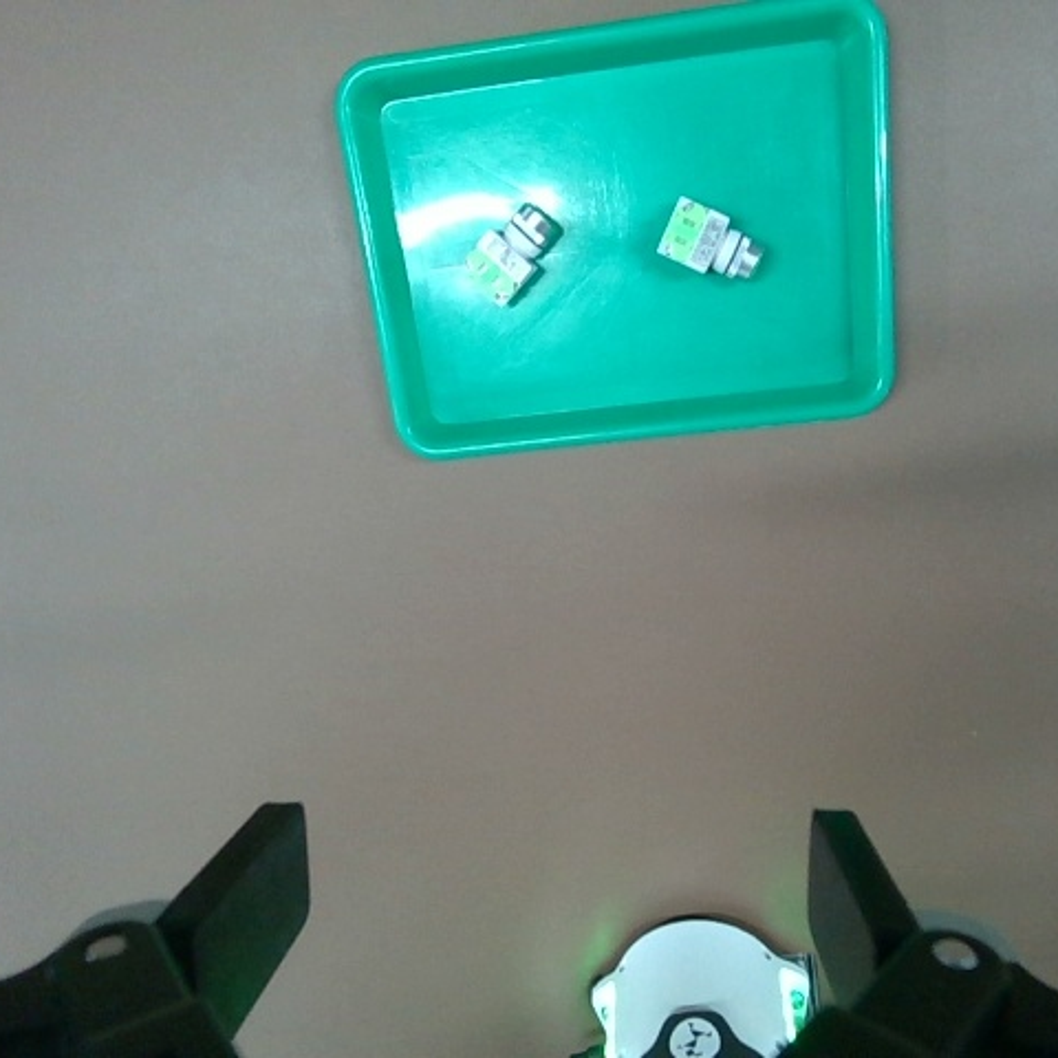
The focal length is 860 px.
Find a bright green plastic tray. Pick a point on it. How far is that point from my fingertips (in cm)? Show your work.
Where the fingertips would meet: at (559, 861), depth: about 16.4 cm
Bright green plastic tray: at (746, 109), depth: about 53.7 cm
Ahead = object depth - fingertip depth = 53.7 - 16.4 = 37.3 cm
Right of the fingertips: about 9.4 cm
Down from the fingertips: about -33.4 cm
Distance = sqrt(ahead^2 + right^2 + down^2) = sqrt(37.3^2 + 9.4^2 + (-33.4)^2) = 50.9 cm
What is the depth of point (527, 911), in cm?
73.6
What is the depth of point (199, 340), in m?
0.600
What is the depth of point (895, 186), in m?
0.546
